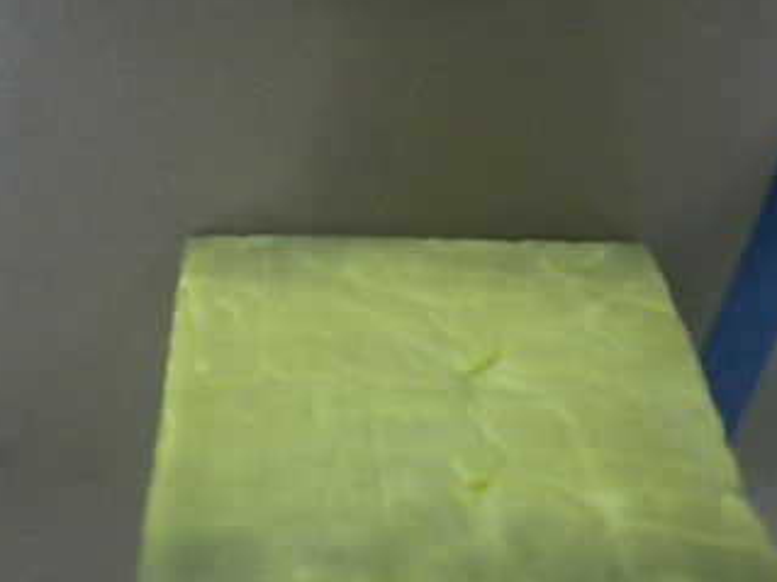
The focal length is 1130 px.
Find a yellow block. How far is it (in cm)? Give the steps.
Position in the image: (454, 527)
Opposite edges: (149, 499), (744, 499)
Span in pixels = 744 - 149 = 595 px
Real span ≈ 6.1 cm
Depth = focal length · real span / span in pixels = 1130 · 6.1 / 595 = 11.6 cm
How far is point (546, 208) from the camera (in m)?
0.154
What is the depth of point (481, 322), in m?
0.139
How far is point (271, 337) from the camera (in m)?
0.134
